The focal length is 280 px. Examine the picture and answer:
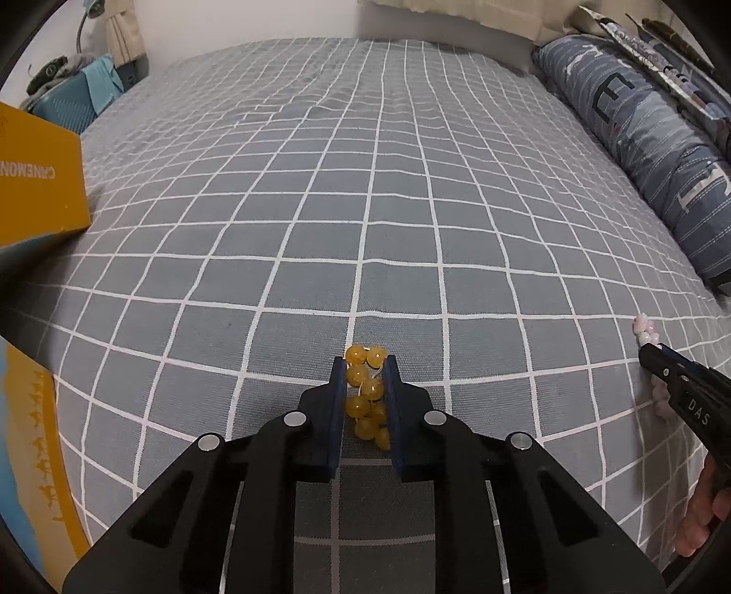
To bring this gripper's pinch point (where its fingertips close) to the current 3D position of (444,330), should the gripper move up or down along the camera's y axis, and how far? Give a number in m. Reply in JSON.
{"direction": "up", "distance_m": 0.019}

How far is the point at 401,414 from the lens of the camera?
7.8 cm

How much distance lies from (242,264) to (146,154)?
323 mm

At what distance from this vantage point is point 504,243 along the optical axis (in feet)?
0.612

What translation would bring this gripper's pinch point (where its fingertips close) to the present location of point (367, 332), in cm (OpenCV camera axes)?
(0.2, -1.9, 0.9)

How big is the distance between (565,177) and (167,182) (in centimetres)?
49.4

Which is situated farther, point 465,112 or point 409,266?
point 465,112

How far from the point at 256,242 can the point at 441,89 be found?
52.2cm

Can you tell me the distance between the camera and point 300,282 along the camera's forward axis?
0.156 metres

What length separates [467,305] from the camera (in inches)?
5.99

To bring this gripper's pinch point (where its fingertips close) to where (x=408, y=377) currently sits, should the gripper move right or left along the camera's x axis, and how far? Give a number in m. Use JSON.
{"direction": "right", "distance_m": 0.021}

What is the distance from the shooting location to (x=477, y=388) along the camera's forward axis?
0.124 metres

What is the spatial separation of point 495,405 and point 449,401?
2.5 centimetres

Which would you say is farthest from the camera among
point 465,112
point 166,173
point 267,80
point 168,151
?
point 267,80

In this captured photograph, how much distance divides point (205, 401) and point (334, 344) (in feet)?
0.232

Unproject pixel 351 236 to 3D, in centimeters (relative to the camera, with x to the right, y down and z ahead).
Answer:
(-0.8, -4.2, 18.0)

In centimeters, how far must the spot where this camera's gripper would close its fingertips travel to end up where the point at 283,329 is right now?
4.5

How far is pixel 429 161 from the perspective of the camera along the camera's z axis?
0.832ft

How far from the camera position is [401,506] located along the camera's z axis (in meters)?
0.092

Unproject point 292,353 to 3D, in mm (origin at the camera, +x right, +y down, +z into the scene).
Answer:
(-34, 26, 131)

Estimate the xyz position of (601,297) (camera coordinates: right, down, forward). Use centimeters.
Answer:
(18.9, -0.2, 16.3)

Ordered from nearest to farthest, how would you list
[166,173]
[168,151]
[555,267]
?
[555,267] → [166,173] → [168,151]

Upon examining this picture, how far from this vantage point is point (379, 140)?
0.898 ft

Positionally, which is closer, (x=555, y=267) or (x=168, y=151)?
(x=555, y=267)

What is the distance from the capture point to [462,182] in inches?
9.25

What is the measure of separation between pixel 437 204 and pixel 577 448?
19.7 centimetres
